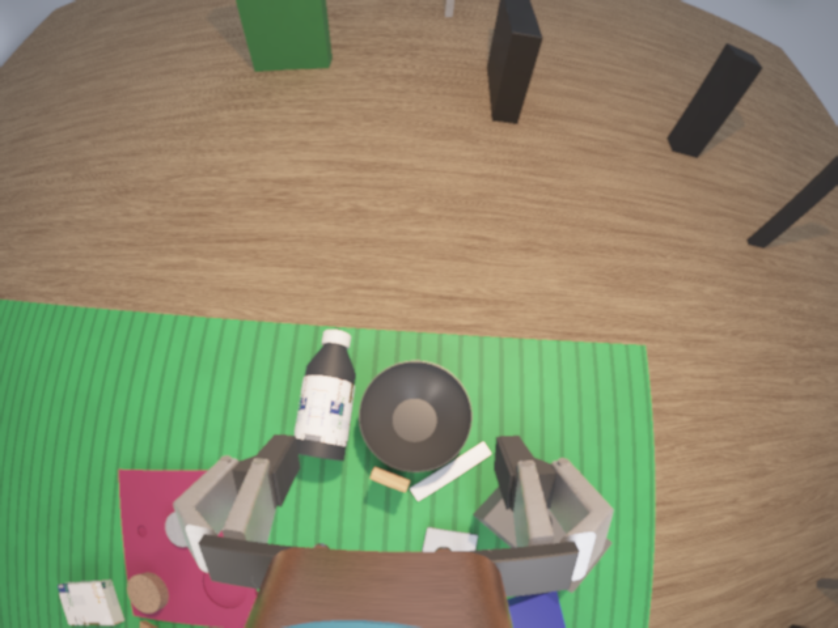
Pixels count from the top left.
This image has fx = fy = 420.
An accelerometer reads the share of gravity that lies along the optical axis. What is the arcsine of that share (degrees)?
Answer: 68 degrees
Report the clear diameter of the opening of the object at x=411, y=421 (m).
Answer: 0.111 metres
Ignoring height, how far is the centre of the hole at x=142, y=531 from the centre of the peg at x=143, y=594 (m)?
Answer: 0.073 metres
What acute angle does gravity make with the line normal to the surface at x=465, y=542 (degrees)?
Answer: 1 degree
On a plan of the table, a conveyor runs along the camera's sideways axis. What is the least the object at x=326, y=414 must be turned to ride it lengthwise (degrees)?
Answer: 84 degrees
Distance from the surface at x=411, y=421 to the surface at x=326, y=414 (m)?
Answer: 0.097 metres
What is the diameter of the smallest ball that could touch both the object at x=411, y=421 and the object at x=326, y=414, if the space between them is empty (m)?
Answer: 0.012 metres
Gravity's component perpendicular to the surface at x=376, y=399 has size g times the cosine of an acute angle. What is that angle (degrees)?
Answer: 49 degrees
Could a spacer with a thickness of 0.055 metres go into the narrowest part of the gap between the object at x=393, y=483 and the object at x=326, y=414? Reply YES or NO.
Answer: NO
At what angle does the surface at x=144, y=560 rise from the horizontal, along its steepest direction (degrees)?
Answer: 0 degrees
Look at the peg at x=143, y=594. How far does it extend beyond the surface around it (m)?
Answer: 0.020 metres
